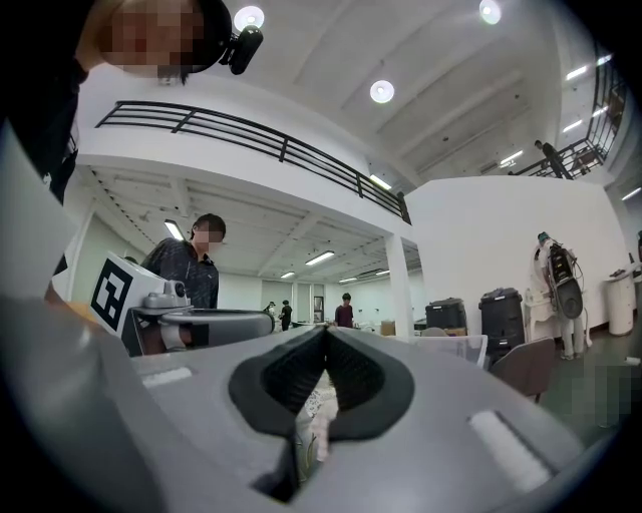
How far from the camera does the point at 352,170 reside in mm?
2758

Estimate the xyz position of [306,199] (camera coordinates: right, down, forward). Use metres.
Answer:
(-0.217, -0.633, 1.735)

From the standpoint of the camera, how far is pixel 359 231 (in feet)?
9.866

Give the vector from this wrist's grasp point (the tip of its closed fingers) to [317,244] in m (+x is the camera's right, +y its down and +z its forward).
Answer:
(-0.165, -0.244, 3.493)

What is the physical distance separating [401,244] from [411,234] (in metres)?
0.650

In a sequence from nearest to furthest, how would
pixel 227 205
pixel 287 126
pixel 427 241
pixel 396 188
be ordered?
pixel 227 205, pixel 287 126, pixel 427 241, pixel 396 188

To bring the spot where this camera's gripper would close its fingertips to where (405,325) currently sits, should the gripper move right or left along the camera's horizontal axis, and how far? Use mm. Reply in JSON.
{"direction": "right", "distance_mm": 1285}

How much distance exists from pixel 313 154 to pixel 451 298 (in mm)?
3482

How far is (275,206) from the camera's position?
215.8cm

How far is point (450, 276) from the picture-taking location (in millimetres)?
2320

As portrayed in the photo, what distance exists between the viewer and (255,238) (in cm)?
318.0

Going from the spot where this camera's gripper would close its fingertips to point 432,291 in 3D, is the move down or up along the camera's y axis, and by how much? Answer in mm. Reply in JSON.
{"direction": "down", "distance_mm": 700}

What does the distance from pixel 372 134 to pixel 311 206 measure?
14.299ft

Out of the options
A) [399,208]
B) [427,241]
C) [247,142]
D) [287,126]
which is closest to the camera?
[247,142]

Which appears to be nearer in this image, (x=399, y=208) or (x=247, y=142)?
(x=247, y=142)

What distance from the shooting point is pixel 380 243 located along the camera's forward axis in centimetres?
336.8

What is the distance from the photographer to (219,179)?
1296mm

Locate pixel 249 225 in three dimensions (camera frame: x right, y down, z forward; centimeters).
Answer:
(-140.6, -50.4, 262.5)

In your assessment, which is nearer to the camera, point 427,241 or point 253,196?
point 253,196

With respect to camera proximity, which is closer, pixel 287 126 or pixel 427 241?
pixel 287 126

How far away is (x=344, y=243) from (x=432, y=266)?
6.527 feet

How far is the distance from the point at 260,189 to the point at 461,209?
11.362 feet

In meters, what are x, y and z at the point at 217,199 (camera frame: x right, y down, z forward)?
(-1.574, -0.778, 1.876)

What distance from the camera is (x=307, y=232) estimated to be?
2.998 metres

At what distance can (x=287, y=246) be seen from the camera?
10.494 ft

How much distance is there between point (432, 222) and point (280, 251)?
11.500 ft

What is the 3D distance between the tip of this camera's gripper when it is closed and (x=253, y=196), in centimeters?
222.0
